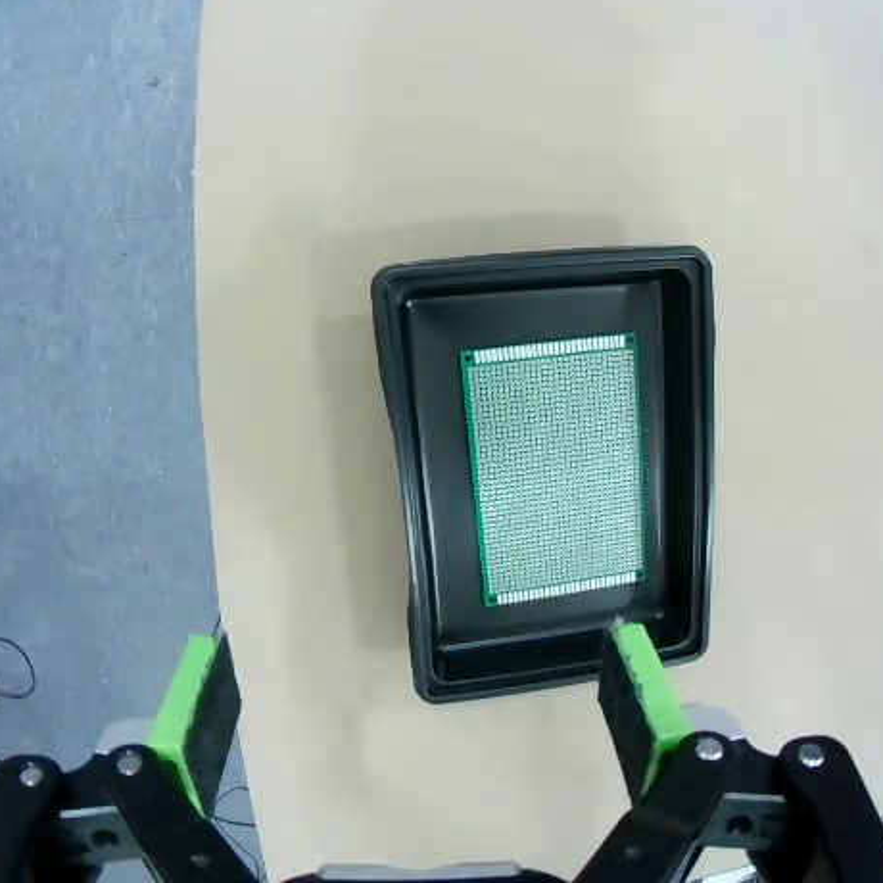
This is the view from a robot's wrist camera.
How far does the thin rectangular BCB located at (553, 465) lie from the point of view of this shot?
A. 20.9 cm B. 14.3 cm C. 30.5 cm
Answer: C
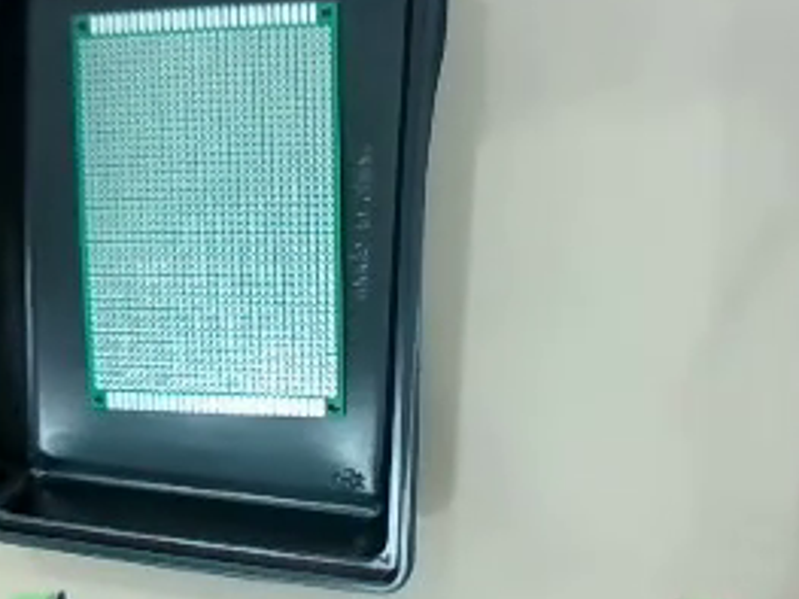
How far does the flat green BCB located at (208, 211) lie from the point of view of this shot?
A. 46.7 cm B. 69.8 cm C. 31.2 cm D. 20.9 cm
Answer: C
